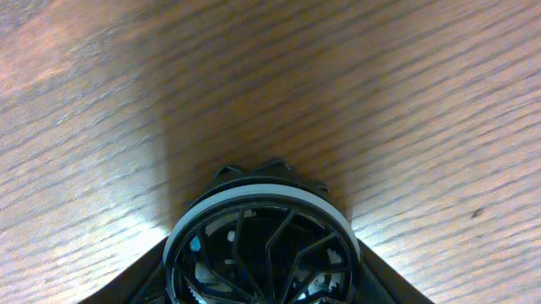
camera-to-spot at (524, 46) distance	8.2 centimetres
the spot at (353, 214) distance from lens	9.8 centimetres
Distance (the spot at (168, 123), the spot at (483, 42))	9.1 centimetres
the spot at (483, 42) z-depth	8.1 centimetres
the spot at (143, 204) z-depth	9.6 centimetres
